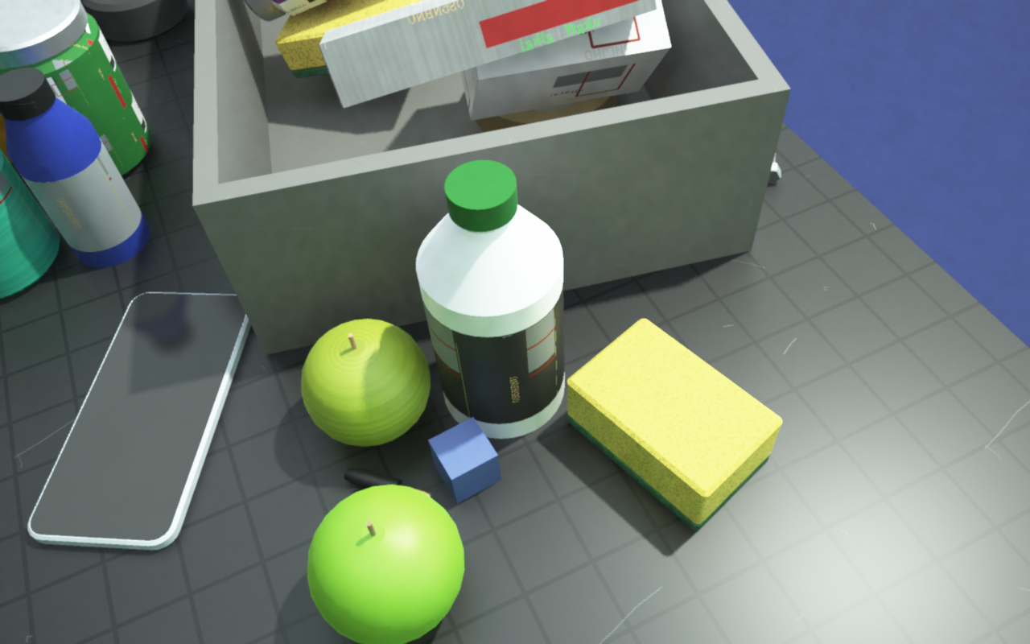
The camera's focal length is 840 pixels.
Prompt: Quick one: depth of the sponge at 671,421? Roughly is fine.
Response: 16 inches.

Prompt: whether the point at 391,298 is farther from the viewer than the bottle at 494,304
Response: Yes.

Prompt: i need the depth for the point at 233,265
Roughly is fine.
Response: 17 inches.

Prompt: Give the 3D distance separating the cube at 465,460 and the sponge at 671,421. Roughly is fine.
Response: 4 inches.

Prompt: dist the point at 233,265 to the bottle at 494,304? Roughly is fine.
Response: 6 inches.

Prompt: Could you estimate how far the cube at 465,460 is from the camera? Roughly is fine.
Response: 16 inches.

